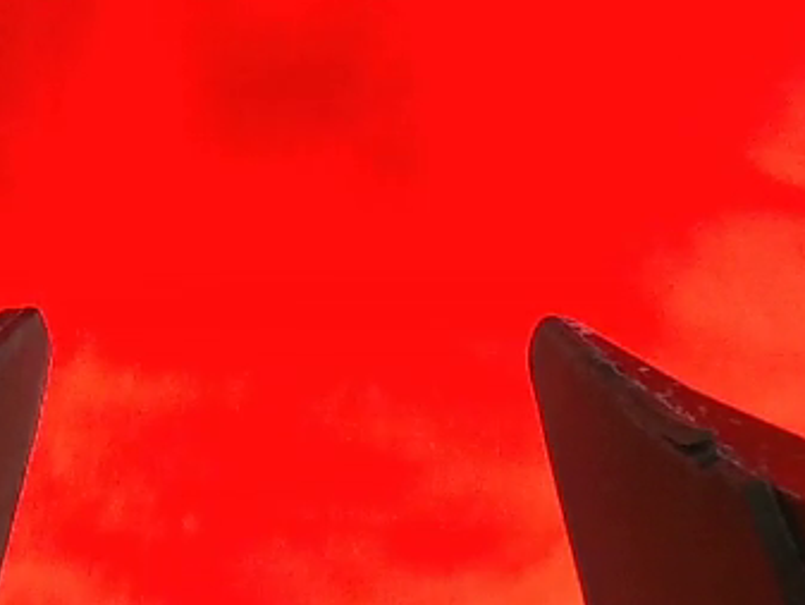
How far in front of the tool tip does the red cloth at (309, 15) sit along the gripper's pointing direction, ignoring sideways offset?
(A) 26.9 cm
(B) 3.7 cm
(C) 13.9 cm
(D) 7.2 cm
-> (B)
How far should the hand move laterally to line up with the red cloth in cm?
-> 0.3 cm to the right.
